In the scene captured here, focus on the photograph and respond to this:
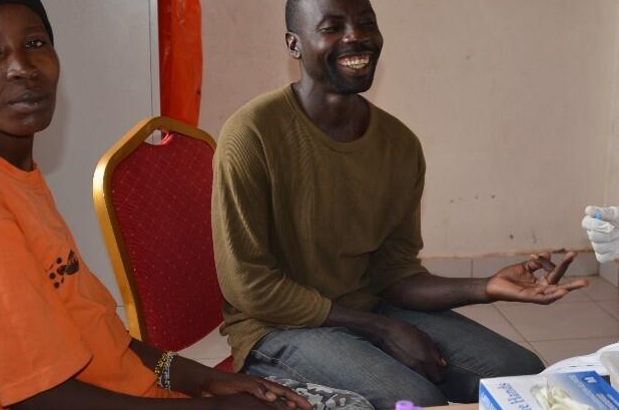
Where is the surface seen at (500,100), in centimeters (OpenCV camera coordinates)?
(90, -49, 404)

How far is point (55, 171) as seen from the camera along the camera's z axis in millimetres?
3422

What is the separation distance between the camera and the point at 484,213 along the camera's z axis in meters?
4.16

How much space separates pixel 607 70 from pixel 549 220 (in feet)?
2.56

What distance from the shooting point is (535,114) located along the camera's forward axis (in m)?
4.07

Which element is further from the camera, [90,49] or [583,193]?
[583,193]

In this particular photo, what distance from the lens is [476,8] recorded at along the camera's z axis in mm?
3911

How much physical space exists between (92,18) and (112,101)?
314mm

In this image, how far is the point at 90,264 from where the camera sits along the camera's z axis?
3.53 metres

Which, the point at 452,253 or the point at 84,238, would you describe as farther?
the point at 452,253

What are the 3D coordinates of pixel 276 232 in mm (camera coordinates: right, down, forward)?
(-68, 57, 1886)

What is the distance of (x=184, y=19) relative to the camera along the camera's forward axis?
134 inches

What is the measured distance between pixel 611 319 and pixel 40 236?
289 centimetres

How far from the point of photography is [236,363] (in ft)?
6.18

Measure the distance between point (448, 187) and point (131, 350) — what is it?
8.75 ft

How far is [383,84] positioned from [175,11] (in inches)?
40.8

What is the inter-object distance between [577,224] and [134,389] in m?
3.13

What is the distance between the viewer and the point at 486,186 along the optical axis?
4.13 meters

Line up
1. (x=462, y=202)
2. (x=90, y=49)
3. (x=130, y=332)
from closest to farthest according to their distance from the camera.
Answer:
(x=130, y=332), (x=90, y=49), (x=462, y=202)

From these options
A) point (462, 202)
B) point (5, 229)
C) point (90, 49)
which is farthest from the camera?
point (462, 202)

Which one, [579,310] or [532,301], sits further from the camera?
[579,310]

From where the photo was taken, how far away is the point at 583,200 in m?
4.19

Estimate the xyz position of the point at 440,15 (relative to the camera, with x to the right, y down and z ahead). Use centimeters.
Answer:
(60, -86, 390)
